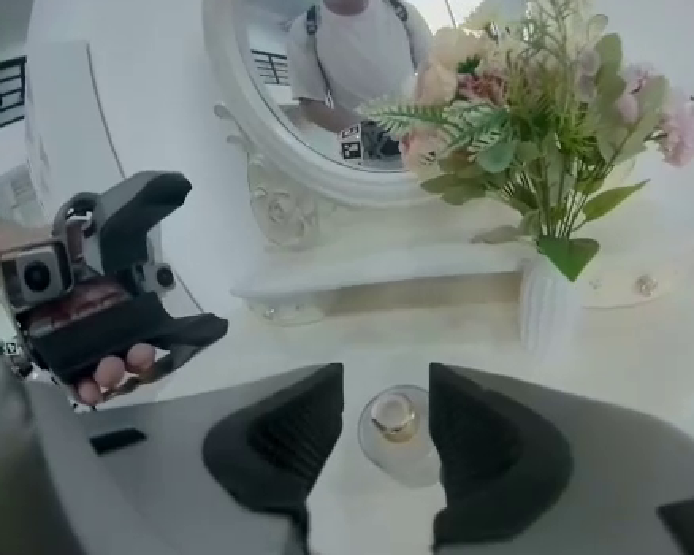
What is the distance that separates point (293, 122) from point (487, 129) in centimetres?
35.4

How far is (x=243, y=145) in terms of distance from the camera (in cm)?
38.7

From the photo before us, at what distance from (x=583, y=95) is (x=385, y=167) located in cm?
30.7

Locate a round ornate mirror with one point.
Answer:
[354, 22]

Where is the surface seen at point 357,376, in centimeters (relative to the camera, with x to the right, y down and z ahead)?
(1.1, 12.6, 29.7)

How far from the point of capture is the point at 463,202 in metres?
0.177

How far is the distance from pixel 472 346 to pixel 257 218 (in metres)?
0.445

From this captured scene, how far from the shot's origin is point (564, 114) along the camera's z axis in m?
0.086

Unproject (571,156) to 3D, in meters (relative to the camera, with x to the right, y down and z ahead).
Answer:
(0.143, -0.077, 0.101)

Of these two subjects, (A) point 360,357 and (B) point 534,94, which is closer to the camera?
(B) point 534,94

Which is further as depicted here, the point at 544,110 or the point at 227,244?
the point at 227,244

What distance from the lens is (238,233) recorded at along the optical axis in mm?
555

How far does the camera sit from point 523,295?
0.632ft

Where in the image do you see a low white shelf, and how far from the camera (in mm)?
(387, 271), 302 mm

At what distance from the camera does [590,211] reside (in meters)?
0.121

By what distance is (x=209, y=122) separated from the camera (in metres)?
0.406

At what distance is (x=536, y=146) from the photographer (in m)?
0.104

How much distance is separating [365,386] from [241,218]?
1.434 feet

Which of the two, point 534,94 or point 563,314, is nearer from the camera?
point 534,94

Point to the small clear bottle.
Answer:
[396,421]
